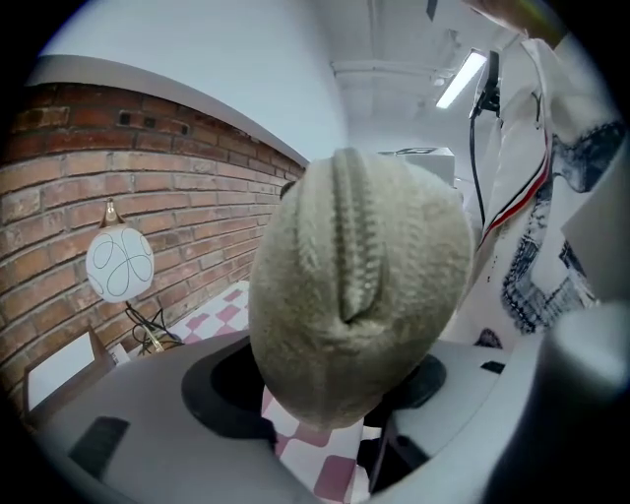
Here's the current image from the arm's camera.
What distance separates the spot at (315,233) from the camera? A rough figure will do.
about 57 mm
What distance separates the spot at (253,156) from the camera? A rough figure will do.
about 623 mm
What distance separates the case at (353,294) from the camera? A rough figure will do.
about 55 mm
